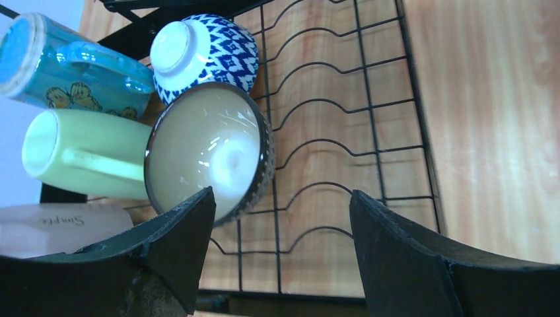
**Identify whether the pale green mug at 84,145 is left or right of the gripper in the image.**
left

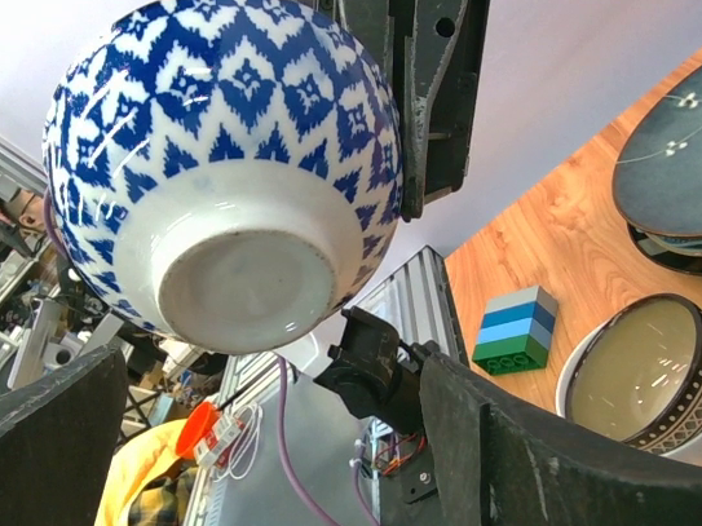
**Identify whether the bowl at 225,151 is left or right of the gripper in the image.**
left

